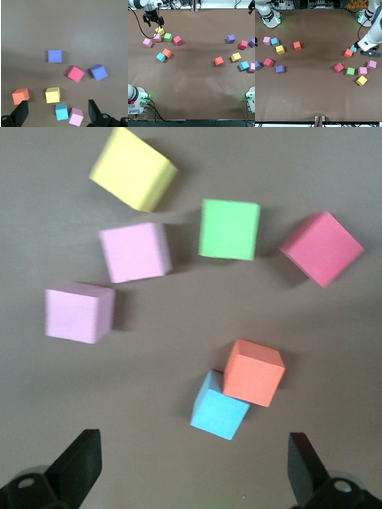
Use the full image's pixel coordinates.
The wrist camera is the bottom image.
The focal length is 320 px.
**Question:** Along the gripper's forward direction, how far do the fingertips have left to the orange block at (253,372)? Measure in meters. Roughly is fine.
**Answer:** 0.24 meters

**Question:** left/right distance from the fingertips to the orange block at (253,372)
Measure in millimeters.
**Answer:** right: 59 millimeters

